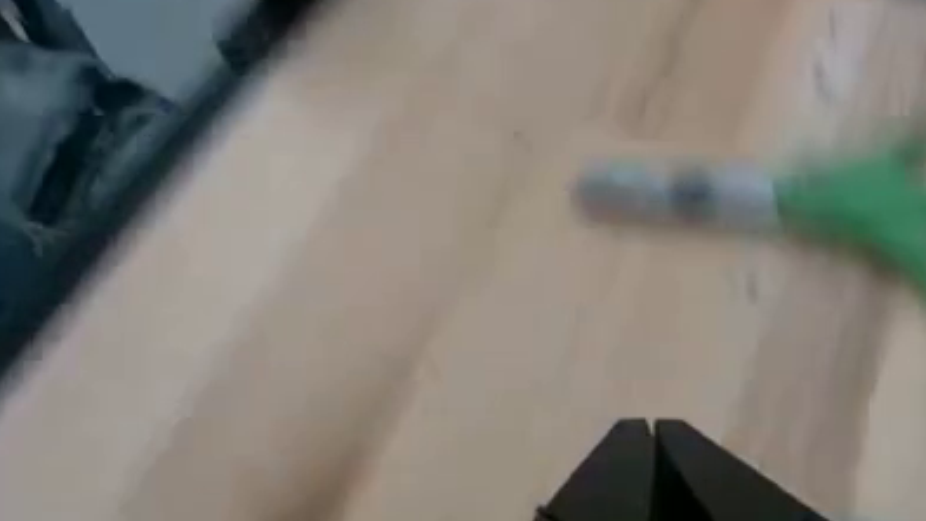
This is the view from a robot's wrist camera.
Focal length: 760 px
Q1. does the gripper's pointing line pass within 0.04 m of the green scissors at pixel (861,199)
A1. no

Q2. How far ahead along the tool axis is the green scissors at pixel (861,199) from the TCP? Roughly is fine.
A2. 7 cm

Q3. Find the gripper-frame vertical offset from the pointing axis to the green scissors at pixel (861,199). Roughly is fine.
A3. up by 2 cm

